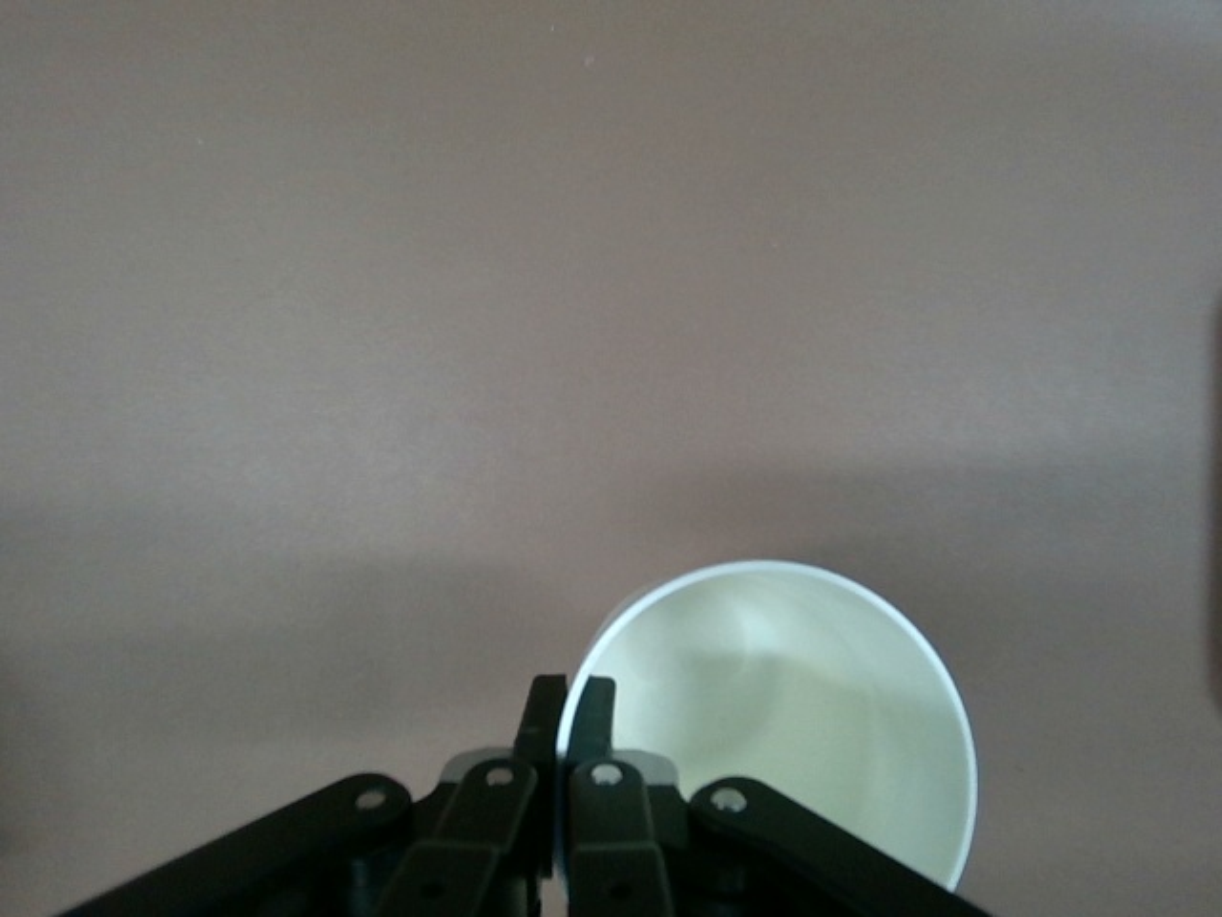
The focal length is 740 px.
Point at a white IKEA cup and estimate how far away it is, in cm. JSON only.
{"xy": [774, 673], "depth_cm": 19.8}
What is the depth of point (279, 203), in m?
0.325
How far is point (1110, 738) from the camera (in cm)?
33.5
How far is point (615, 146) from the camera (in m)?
0.329
